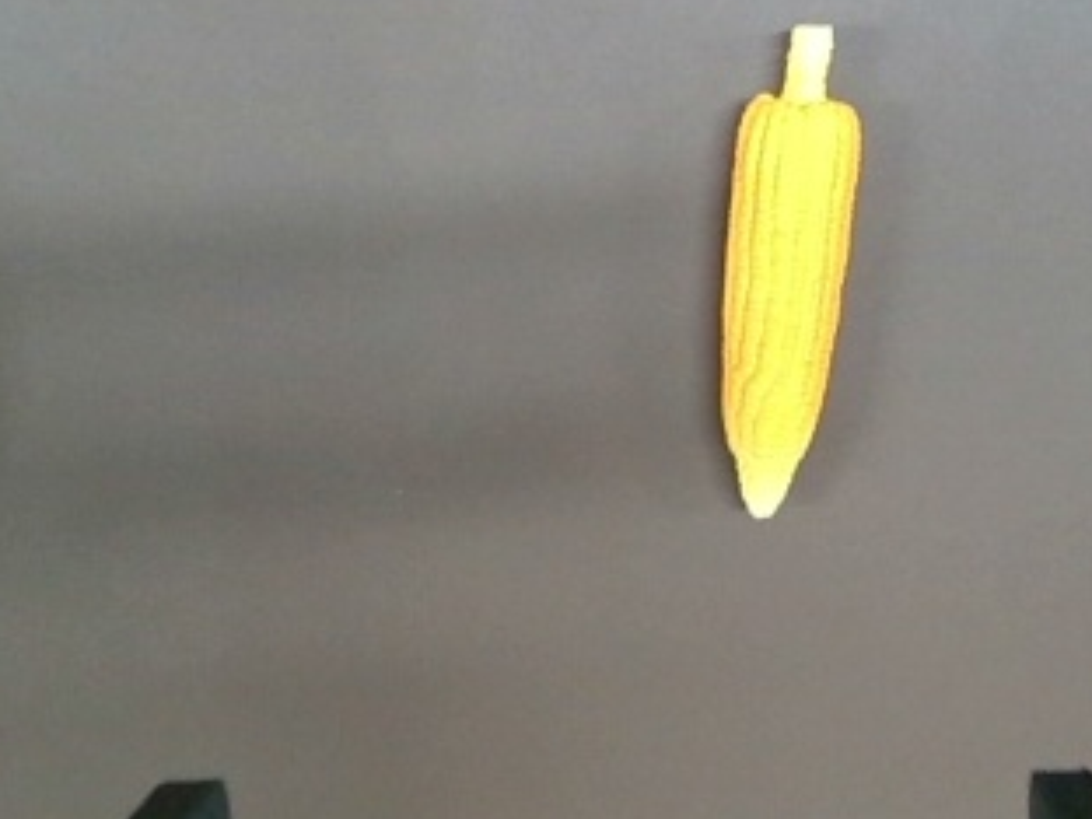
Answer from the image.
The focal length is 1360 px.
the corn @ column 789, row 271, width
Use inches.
2.0 inches.

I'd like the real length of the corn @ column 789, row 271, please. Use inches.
8.2 inches.

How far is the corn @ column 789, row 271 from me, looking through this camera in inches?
21.7 inches.

